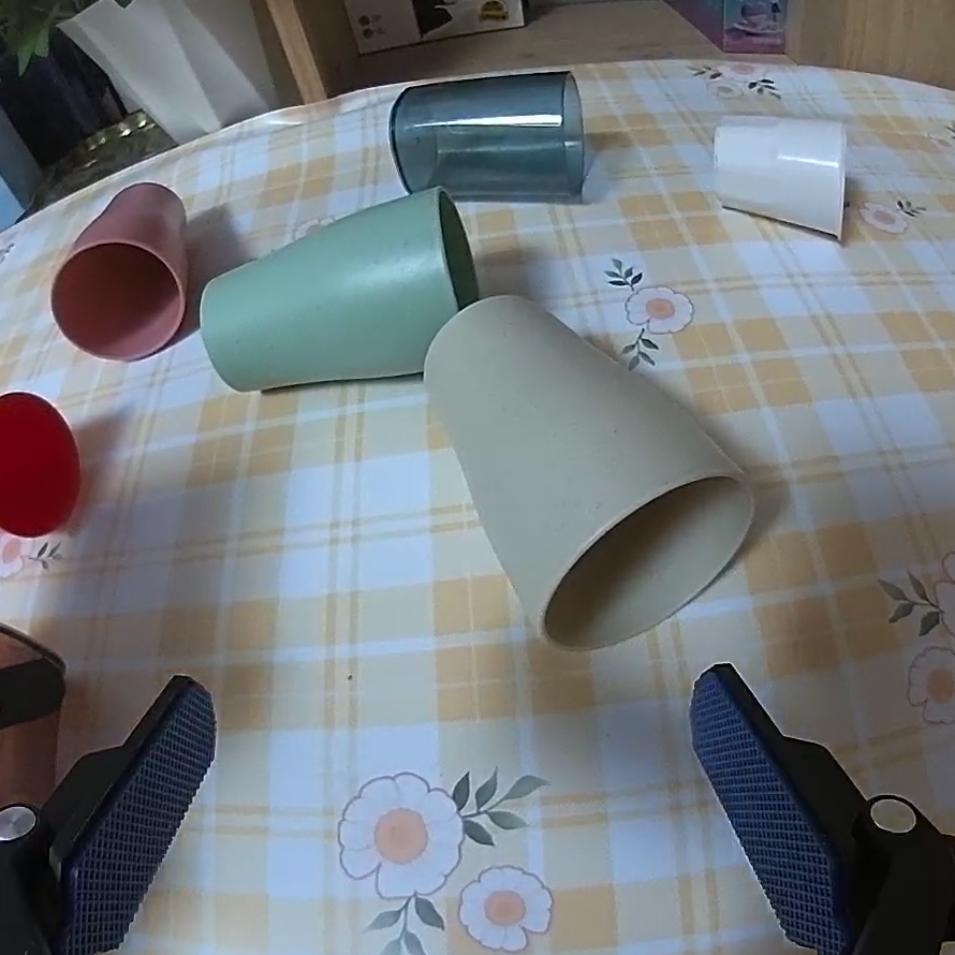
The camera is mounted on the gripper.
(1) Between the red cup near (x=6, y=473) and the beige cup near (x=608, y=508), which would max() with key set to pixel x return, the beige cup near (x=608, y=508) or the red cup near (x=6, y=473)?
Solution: the beige cup
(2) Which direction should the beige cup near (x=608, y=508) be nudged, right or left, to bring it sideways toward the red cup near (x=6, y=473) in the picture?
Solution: left
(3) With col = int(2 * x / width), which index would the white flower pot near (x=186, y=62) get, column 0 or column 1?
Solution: column 0
